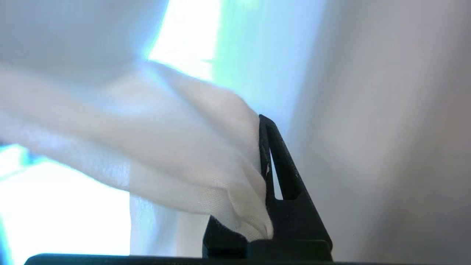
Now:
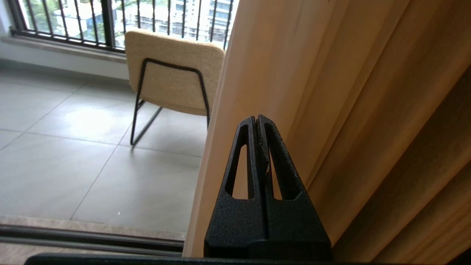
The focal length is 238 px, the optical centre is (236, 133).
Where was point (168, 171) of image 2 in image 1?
out of view
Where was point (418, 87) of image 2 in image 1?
out of view
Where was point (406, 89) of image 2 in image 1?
out of view
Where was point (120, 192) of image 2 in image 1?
out of view
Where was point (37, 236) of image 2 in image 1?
out of view
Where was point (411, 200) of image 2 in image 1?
out of view
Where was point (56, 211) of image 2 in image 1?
out of view
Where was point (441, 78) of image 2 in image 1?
out of view
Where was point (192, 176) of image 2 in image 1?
out of view
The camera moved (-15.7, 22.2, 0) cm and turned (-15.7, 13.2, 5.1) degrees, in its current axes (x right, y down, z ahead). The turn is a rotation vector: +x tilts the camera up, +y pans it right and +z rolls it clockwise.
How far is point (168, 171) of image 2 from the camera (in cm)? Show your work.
Match in image 1: out of view, so can't triangulate
Estimated depth ≈ 151.1 cm
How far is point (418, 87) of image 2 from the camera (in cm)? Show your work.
Match in image 1: out of view, so can't triangulate
Estimated depth ≈ 31.5 cm
